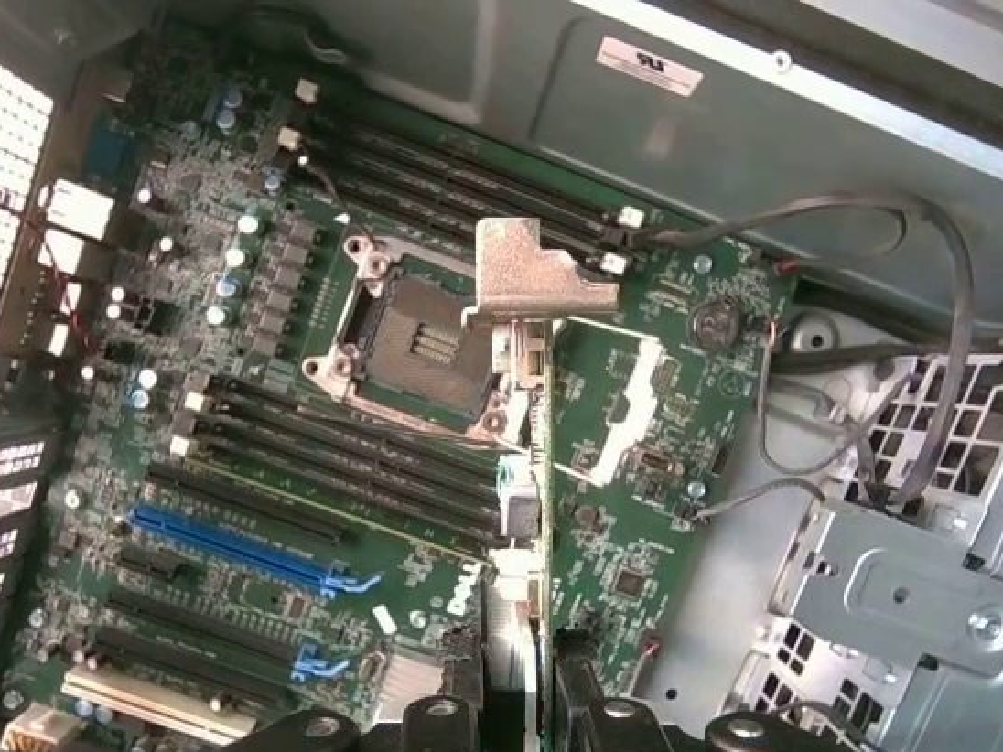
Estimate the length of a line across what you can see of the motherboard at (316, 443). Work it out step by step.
Actual span ≈ 29.2 cm
Edge pixels: (73, 361), (689, 569)
Apparent span = √((689 − 73)² + (569 − 361)²) = 650 px
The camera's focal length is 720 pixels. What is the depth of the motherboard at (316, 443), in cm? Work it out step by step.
Depth = focal length × actual span ÷ apparent span = 720 × 29.2 ÷ 650 = 32.3 cm
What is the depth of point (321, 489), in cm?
32.3
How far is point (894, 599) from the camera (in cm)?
25.5
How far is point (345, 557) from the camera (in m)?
0.329
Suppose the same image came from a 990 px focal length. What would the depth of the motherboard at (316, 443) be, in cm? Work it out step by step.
Depth = focal length × actual span ÷ apparent span = 990 × 29.2 ÷ 650 = 44.5 cm
